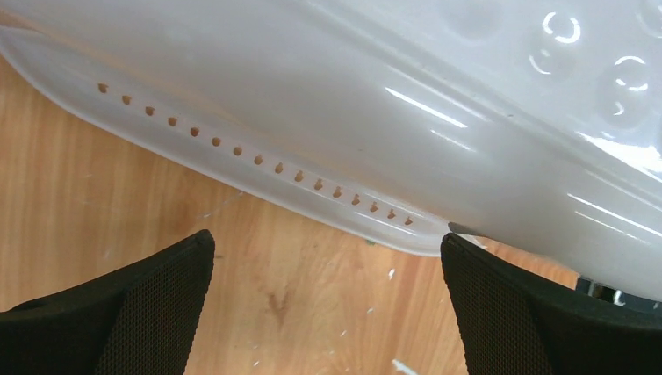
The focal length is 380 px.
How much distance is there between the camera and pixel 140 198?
0.195m

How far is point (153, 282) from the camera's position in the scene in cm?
9.8

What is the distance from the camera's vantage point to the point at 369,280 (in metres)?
0.229

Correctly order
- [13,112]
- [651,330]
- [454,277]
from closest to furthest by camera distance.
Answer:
[651,330] < [454,277] < [13,112]

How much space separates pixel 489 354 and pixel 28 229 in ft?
0.702

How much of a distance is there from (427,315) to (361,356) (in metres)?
0.049

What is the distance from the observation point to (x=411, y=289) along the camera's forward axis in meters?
0.235

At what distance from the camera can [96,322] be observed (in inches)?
2.93

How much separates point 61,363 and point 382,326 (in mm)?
196

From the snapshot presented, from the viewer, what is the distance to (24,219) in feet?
0.608

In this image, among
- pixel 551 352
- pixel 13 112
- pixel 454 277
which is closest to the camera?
pixel 551 352

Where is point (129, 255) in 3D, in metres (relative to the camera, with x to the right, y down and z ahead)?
(-0.107, 0.036, 0.198)

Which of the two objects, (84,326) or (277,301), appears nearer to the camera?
(84,326)

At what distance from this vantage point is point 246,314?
0.216 m

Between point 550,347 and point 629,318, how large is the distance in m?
0.015

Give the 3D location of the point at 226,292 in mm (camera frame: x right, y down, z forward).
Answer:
(-59, 59, 212)

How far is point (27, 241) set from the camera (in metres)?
0.187

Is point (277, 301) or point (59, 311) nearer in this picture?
point (59, 311)

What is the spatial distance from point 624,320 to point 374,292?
0.557ft

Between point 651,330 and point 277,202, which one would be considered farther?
point 277,202

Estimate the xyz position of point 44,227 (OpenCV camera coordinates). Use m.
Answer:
(-0.145, 0.020, 0.188)

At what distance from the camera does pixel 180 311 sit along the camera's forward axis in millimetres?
116

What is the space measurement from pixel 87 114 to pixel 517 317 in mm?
197
